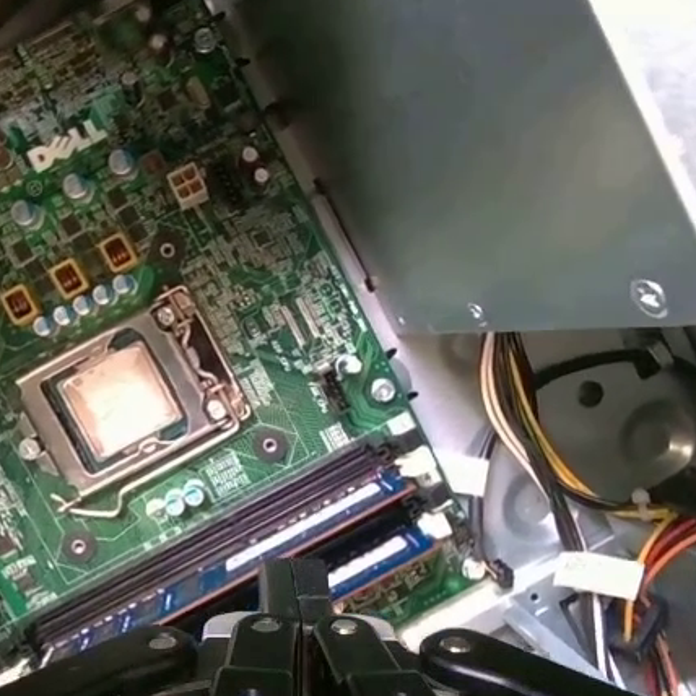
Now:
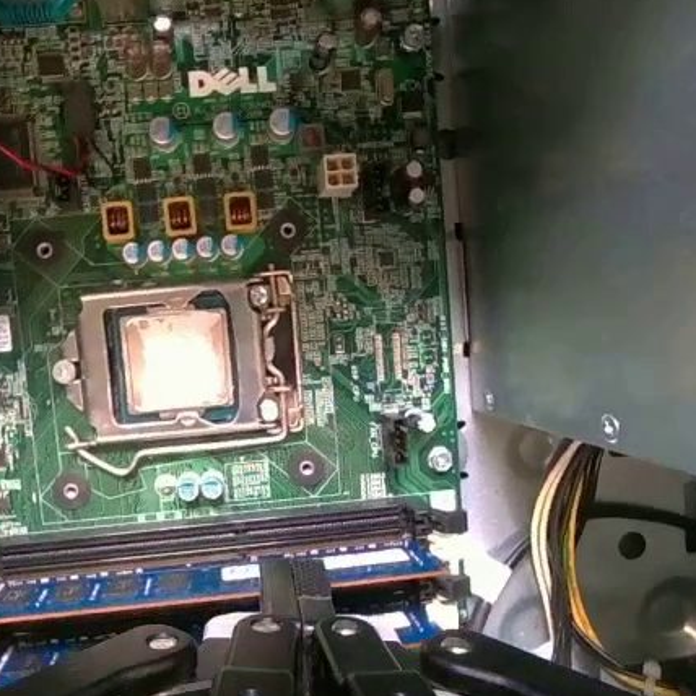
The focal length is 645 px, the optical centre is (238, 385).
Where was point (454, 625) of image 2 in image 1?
[447, 531]
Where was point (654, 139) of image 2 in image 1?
[392, 67]
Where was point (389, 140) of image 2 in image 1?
[222, 136]
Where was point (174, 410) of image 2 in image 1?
[134, 443]
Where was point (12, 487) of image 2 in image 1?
[28, 563]
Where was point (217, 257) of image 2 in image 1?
[117, 299]
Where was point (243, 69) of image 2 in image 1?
[71, 130]
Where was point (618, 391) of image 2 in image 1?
[468, 281]
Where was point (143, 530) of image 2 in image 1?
[152, 555]
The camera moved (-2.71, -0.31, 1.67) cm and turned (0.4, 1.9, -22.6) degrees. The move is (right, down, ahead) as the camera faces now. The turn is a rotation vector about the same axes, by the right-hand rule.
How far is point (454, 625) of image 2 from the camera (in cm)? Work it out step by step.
Match in image 1: (447, 531)
Lens distortion: small
Corrected for the turn = (447, 531) rotated by (-0.4, -1.9, 22.6) degrees = (352, 599)
Disparity in x = 352 − 454 = -102 px
Pixels from centre = 352 − 238 = 114 px
Depth = (focal length × move right − pixels from centre × move ahead) / disparity = (645 × (-2.71) − 114 × 1.67) / (-102) = (-1747.95 − 190.38) / (-102) = -1938.33 / (-102) = 19.0 cm
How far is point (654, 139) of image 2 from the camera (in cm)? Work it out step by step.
Match in image 1: (392, 67)
Lens distortion: small
Corrected for the turn = (392, 67) rotated by (-0.4, -1.9, 22.6) degrees = (477, 154)
Disparity in x = 477 − 654 = -177 px
Pixels from centre = 477 − 238 = 239 px
Depth = (focal length × move right − pixels from centre × move ahead) / disparity = (645 × (-2.71) − 239 × 1.67) / (-177) = (-1747.95 − 399.13) / (-177) = -2147.08 / (-177) = 12.1 cm
